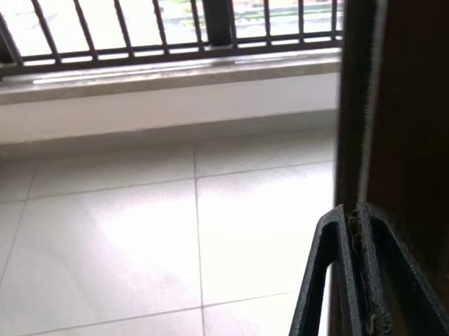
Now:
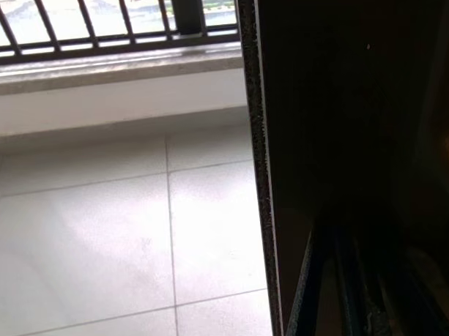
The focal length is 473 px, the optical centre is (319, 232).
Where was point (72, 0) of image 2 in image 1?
[111, 11]
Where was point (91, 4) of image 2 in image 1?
[129, 15]
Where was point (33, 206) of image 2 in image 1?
[67, 207]
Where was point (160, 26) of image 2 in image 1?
[192, 38]
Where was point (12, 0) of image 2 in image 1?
[55, 10]
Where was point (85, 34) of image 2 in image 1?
[122, 44]
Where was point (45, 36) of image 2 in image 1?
[84, 46]
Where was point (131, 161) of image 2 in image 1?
[161, 167]
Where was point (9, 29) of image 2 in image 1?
[51, 39]
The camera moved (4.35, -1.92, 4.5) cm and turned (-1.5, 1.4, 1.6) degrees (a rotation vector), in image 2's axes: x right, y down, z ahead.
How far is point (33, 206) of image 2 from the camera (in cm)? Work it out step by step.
In image 1: (67, 207)
Lens distortion: small
Without the rotation = (67, 207) rotated by (1.5, -1.4, -1.6) degrees = (51, 201)
Shift in x = 51 - 33 = 18 px
Pixels from centre = 51 - 319 = -268 px
Depth = (focal length · move right - pixels from centre · move ahead) / shift = (473 · 4.35 - (-268) · 4.5) / 18 = (2057.55 - (-1206)) / 18 = 3263.55 / 18 = 181.3 cm
